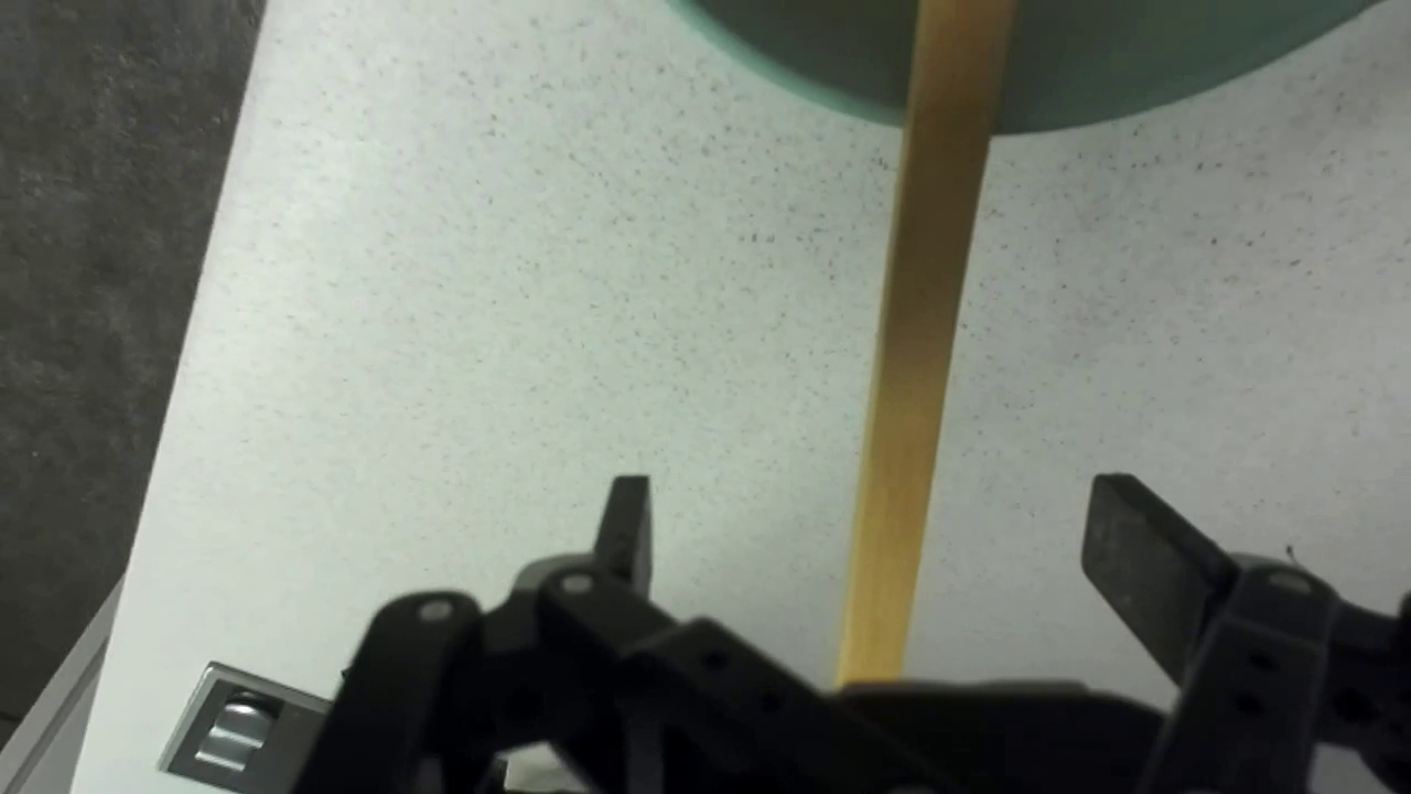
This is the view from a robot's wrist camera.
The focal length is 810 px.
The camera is 0.248 metres above the table.
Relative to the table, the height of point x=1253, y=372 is 0.000 metres.
